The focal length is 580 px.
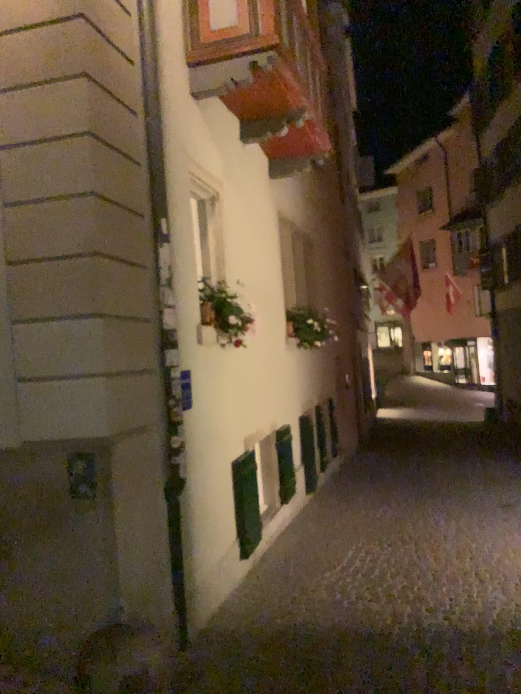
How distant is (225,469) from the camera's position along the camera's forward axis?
493 cm

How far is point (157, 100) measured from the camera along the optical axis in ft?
13.1

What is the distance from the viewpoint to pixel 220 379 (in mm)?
4840

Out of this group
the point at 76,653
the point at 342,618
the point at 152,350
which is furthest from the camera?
the point at 342,618

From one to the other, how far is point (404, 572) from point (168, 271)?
3064mm

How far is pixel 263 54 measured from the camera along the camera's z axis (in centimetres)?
455

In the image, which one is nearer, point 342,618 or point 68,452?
point 68,452

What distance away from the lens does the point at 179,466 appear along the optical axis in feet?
12.4

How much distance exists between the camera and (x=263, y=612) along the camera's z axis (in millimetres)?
4105

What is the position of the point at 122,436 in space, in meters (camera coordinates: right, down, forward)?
(-0.77, 0.55, 3.28)

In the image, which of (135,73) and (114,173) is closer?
(114,173)

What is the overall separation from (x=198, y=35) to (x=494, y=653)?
4730 mm

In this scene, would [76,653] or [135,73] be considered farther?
[135,73]

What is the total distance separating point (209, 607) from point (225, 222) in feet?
9.92

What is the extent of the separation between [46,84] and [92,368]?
1546 mm

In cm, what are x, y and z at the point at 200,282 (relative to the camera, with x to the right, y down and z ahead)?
(-45, -44, 449)

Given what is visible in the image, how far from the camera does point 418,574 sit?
4.68 metres

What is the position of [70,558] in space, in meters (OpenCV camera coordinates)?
(-0.98, 1.14, 3.04)

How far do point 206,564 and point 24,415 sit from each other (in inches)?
81.3

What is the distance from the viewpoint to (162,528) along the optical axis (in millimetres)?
3256

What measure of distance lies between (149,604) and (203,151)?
3.33 m

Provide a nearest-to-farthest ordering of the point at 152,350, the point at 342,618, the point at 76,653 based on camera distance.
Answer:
the point at 76,653 < the point at 152,350 < the point at 342,618

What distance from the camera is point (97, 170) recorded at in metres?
3.10
